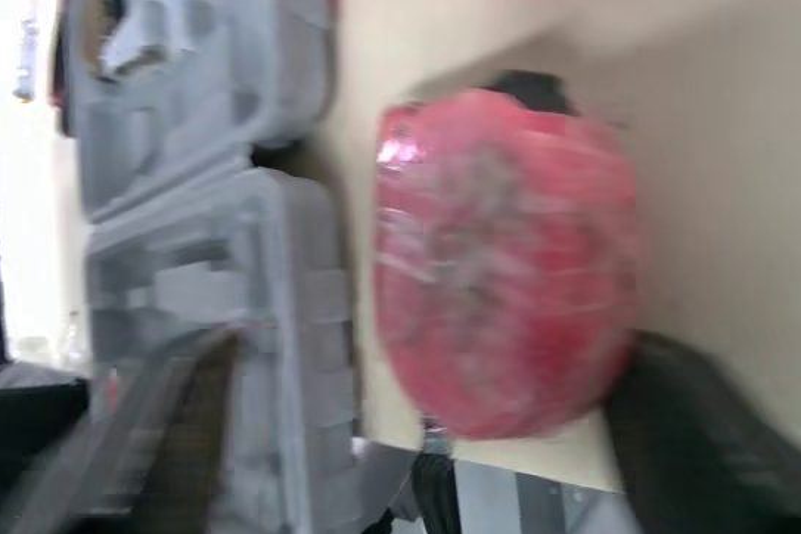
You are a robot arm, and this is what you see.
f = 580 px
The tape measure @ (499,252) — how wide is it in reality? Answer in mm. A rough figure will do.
Somewhere near 43 mm.
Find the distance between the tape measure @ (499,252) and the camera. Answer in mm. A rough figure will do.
The camera is 81 mm from the tape measure @ (499,252).
